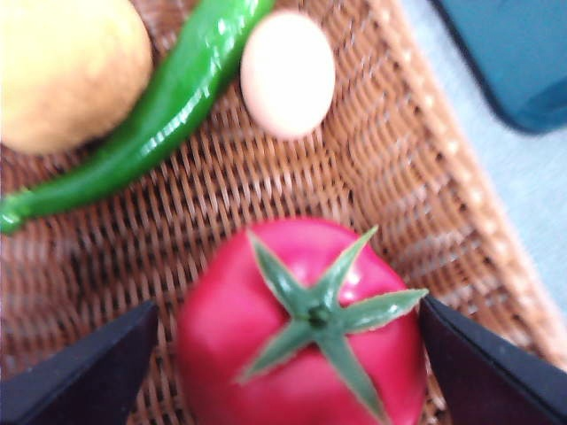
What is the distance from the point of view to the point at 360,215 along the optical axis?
19.5 cm

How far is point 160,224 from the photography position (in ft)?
0.624

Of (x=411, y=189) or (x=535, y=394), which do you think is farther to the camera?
(x=411, y=189)

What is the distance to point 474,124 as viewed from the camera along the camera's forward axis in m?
0.229

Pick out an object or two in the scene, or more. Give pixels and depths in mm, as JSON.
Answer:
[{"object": "shiny green pepper", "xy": [151, 114], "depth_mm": 181}, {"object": "pale pinkish egg", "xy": [289, 73], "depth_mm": 176}, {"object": "glossy red tomato", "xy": [301, 328], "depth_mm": 109}, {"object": "yellow-tan fruit", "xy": [66, 71], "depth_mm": 142}, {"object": "brown wicker basket", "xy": [292, 178], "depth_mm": 204}]

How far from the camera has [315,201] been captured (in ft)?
0.654

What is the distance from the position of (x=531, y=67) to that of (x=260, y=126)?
0.557 feet

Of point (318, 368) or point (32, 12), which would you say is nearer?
point (318, 368)

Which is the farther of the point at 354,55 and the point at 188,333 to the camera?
the point at 354,55

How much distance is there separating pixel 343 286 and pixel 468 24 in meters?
0.208

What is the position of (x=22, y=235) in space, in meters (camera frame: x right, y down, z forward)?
(-0.106, 0.009, 0.160)

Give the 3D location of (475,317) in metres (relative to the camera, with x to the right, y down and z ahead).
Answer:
(0.068, 0.039, 0.149)

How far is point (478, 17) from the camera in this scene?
247mm

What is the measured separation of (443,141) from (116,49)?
0.131m

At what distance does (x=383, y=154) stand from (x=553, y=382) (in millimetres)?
116

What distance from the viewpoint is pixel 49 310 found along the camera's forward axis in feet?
0.523

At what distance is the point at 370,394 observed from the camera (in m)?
0.102

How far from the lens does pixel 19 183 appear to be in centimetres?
16.7
